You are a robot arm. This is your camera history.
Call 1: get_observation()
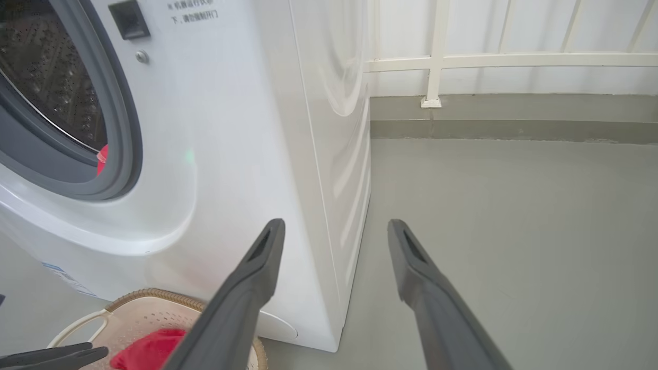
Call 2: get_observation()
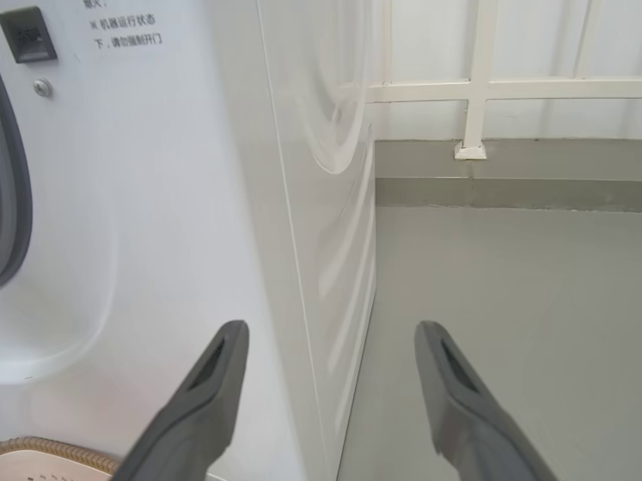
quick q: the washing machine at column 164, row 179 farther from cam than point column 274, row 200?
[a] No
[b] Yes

a

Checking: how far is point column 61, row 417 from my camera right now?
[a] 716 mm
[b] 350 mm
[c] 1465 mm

b

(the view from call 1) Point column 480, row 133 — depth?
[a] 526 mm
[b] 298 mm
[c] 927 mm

c

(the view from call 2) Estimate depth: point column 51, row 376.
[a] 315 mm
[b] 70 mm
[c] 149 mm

a

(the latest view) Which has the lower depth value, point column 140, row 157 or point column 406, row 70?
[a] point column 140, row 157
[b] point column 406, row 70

a

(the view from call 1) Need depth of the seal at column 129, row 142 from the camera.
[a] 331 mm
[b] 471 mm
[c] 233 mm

c

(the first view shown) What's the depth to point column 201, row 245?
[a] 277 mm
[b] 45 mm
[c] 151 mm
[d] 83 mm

a

